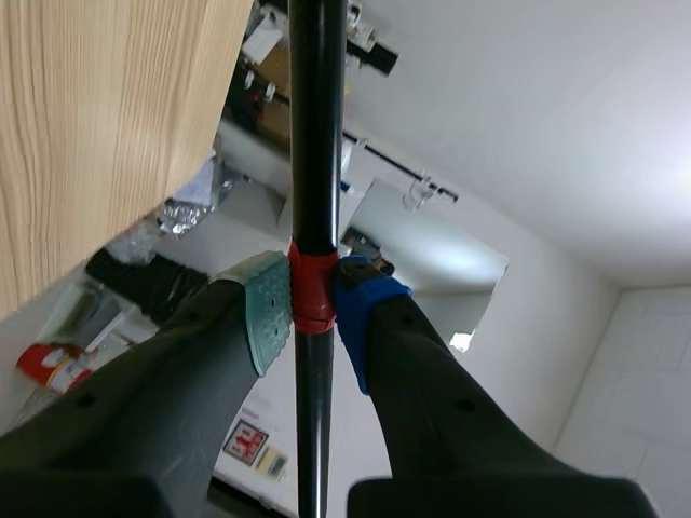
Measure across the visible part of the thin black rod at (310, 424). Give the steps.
Actual size ≈ 1.1 cm
Endpoints: (297, 424), (329, 424)
Size in the image = 329 - 297 = 32 px
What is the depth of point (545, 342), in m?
2.446
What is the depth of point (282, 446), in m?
2.348
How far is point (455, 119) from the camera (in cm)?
188.9
